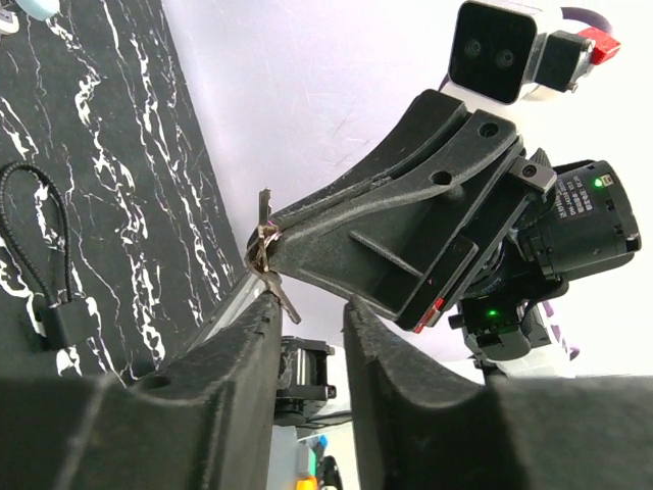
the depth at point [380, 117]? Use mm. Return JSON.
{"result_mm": 651}
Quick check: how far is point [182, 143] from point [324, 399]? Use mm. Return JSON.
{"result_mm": 368}
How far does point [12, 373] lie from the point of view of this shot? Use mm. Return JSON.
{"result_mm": 283}
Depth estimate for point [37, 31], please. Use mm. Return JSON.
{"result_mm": 359}
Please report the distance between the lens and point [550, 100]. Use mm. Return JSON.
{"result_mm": 215}
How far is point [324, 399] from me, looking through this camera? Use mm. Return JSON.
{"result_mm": 453}
